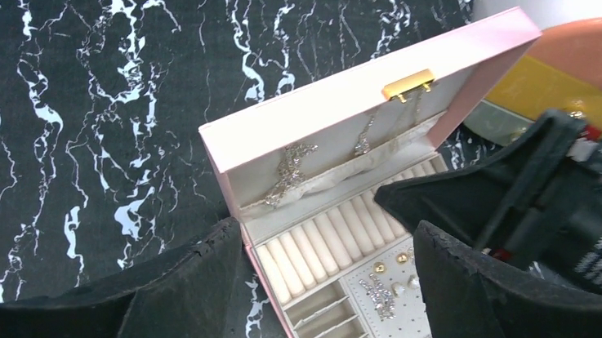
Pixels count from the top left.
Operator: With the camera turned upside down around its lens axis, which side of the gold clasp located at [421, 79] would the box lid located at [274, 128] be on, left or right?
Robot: right
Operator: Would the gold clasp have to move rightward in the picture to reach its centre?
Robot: no
